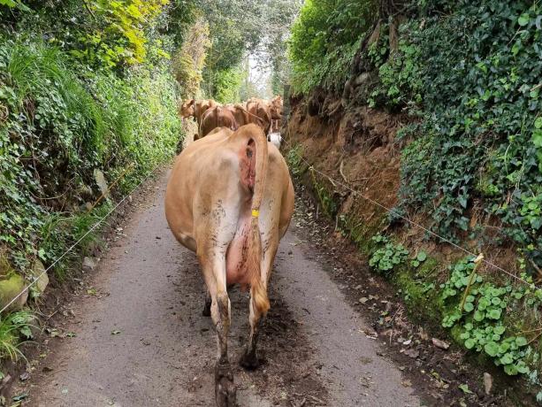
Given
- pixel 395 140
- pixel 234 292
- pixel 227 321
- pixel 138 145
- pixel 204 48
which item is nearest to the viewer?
pixel 227 321

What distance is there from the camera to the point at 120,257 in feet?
17.9

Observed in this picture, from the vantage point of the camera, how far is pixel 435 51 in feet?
16.2

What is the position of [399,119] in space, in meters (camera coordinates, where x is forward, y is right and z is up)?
(5.72, 1.74, 1.15)

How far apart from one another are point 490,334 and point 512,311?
226mm

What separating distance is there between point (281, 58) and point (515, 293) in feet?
82.7

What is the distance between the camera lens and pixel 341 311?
4.40m

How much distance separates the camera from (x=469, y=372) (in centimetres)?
321

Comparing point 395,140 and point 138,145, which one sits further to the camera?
point 138,145

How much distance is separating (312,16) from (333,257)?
7.29 meters

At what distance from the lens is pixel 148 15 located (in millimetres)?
11426

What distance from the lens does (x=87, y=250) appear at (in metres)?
5.03

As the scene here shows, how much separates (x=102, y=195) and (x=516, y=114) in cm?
528

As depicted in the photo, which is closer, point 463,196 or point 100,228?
point 463,196

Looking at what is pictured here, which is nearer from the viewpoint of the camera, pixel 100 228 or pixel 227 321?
pixel 227 321

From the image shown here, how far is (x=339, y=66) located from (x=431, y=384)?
6.31m

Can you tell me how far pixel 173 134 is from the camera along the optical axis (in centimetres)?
1425

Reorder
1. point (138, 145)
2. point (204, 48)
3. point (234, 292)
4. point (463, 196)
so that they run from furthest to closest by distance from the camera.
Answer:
1. point (204, 48)
2. point (138, 145)
3. point (234, 292)
4. point (463, 196)

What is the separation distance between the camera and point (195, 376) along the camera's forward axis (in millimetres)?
3229

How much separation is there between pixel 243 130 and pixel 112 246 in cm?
342

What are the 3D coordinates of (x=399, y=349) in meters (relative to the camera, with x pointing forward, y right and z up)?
(3.72, 1.13, -1.29)

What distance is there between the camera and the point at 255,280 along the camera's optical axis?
2930 millimetres

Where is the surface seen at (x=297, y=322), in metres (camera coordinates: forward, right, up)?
(4.13, 0.26, -1.17)
